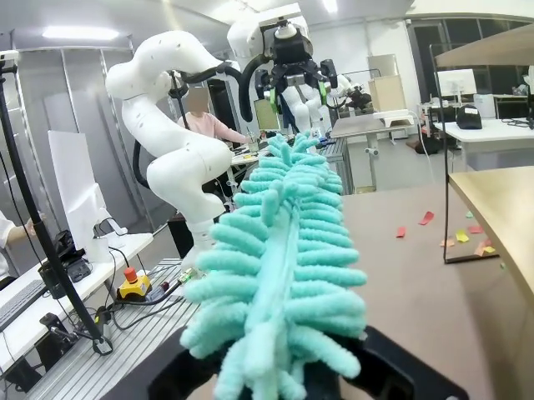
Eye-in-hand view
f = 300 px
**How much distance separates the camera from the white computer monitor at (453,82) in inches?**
147.1

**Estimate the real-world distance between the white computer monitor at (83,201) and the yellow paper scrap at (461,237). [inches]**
42.3

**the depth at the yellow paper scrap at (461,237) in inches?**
20.3

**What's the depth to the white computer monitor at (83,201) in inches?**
34.4

